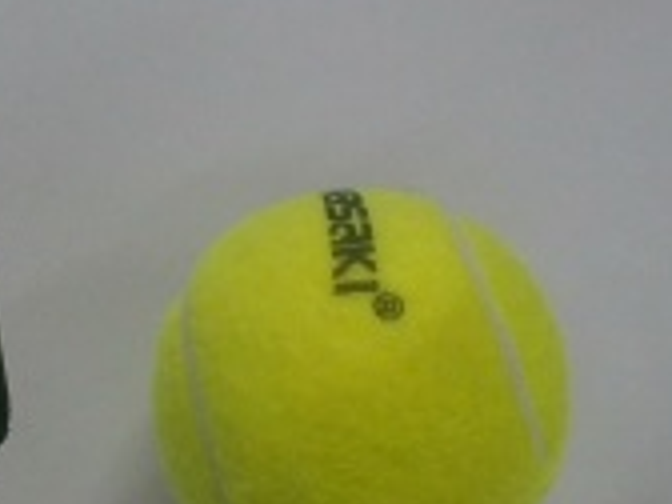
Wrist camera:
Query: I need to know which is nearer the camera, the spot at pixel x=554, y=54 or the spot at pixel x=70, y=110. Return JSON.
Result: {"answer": "spot at pixel x=70, y=110"}
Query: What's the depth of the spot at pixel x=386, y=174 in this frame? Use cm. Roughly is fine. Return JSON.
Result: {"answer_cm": 19}
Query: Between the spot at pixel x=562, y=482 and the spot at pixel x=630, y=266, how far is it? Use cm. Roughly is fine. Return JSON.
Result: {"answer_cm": 5}
